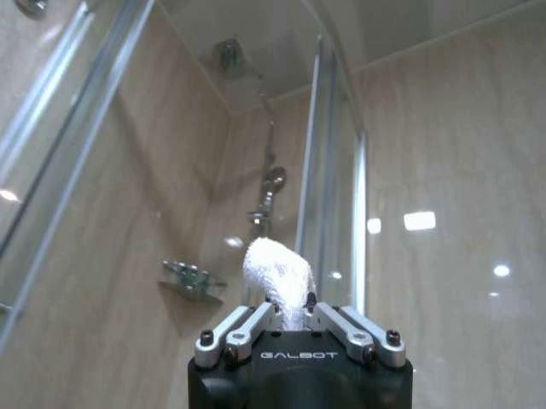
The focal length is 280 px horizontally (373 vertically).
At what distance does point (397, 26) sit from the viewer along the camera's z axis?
1.260 m

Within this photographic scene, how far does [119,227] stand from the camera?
1117mm

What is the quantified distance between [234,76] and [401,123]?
0.923 meters

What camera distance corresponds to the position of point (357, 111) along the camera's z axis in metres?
1.215

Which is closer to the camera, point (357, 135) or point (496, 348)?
point (496, 348)

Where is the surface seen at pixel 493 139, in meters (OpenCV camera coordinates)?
(0.794, -0.190, 1.000)

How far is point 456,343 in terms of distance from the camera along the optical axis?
2.737 ft

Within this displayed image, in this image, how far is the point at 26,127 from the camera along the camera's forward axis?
2.869 feet

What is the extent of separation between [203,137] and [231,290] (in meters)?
0.686

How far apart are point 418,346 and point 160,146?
1.226 meters

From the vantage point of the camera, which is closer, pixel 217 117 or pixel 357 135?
pixel 357 135

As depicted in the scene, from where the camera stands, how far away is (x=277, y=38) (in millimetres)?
1409

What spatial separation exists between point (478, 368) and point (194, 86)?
5.075 feet

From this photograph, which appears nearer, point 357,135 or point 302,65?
point 357,135

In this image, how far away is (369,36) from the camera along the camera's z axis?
1.308 meters

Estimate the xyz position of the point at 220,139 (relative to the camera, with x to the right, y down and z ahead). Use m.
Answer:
(-0.336, -0.322, 1.705)

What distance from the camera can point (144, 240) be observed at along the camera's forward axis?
1.209 meters

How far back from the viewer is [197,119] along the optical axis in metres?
1.551

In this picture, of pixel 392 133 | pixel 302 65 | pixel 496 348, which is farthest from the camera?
pixel 302 65

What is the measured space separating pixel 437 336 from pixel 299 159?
81.3 centimetres

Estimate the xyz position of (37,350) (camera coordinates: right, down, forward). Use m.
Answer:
(-0.737, 0.329, 0.854)

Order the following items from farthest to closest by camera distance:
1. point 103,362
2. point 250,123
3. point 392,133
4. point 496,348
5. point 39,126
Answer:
point 250,123 > point 392,133 > point 103,362 > point 39,126 > point 496,348

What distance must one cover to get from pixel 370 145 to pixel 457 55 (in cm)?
46.5
